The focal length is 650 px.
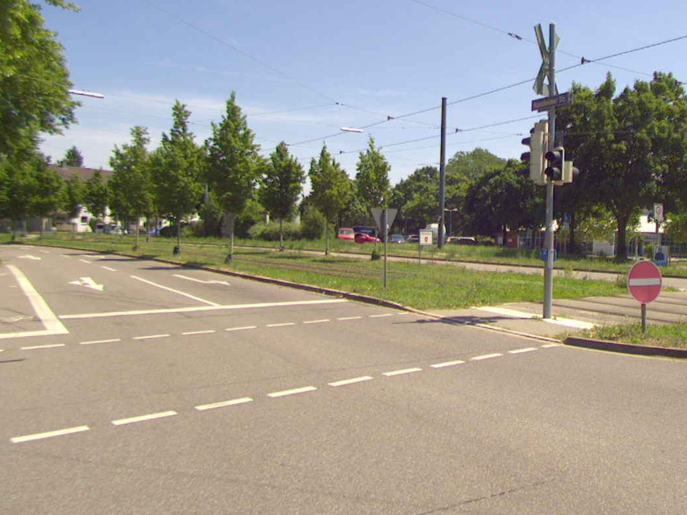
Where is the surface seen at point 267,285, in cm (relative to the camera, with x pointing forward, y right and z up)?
(1921, -214, -77)

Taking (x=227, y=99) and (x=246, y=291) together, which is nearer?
(x=246, y=291)

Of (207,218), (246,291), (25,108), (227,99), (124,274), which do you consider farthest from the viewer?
(207,218)

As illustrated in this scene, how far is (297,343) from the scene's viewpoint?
9.08 metres

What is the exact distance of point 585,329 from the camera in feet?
31.3

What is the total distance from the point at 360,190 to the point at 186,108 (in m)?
9.62

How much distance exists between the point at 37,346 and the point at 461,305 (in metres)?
7.61

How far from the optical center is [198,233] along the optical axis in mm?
78927

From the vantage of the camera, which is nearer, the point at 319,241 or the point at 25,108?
the point at 25,108

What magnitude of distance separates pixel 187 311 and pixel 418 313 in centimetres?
444

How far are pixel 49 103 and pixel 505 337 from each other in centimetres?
3793

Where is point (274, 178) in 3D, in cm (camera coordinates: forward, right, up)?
(4426, -442, 510)

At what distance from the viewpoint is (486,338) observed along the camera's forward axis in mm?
9331

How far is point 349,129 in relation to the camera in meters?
43.5

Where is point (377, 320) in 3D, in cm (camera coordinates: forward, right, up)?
(1161, 63, -106)

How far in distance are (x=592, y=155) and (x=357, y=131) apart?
15.5 metres

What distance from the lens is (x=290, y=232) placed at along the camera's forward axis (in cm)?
6579

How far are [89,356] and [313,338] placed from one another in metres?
2.87

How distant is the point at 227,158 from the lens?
2655cm

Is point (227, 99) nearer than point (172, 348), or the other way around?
point (172, 348)

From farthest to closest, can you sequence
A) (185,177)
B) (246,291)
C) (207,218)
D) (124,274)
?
(207,218), (185,177), (124,274), (246,291)

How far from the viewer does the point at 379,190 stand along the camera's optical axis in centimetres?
3591

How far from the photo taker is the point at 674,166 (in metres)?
38.7
